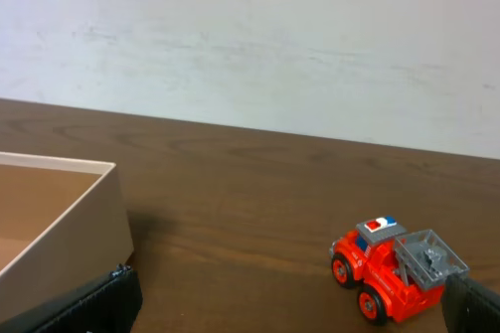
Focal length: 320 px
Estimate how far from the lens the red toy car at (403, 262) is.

Roughly 25.0 centimeters.

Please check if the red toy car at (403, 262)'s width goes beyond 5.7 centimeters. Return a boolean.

True

